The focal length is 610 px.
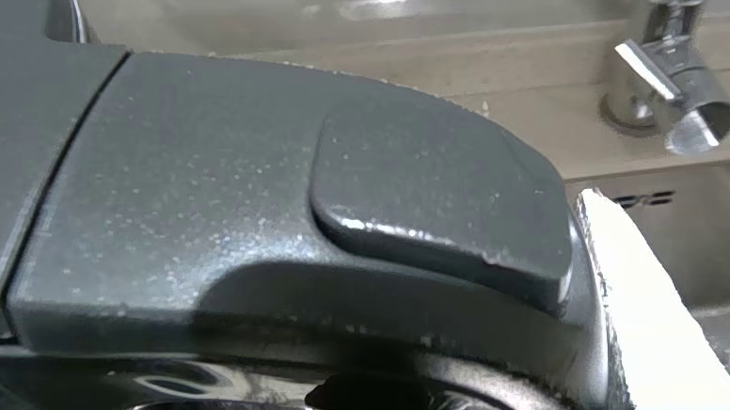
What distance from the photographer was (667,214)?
45.6 centimetres

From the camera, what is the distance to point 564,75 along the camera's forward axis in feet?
1.496

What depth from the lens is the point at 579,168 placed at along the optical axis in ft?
1.403

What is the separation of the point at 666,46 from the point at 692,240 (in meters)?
0.186

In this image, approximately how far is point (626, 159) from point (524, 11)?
0.419 ft

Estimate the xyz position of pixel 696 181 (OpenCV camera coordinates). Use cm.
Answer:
(24.6, -1.9, 43.1)

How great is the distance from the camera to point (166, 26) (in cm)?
42.7

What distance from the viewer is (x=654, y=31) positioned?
0.382 meters

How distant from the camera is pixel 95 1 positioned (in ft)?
1.354

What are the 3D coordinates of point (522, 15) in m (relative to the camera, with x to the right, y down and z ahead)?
(0.112, -0.135, 0.438)

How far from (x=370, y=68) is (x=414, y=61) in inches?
1.29

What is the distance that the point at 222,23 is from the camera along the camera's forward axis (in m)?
0.427

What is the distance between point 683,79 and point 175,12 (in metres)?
0.320

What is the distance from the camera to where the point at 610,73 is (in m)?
0.449

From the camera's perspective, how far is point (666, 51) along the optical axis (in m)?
0.373

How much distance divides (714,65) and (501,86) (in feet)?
0.558

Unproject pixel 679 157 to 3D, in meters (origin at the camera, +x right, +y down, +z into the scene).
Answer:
(0.228, -0.035, 0.423)
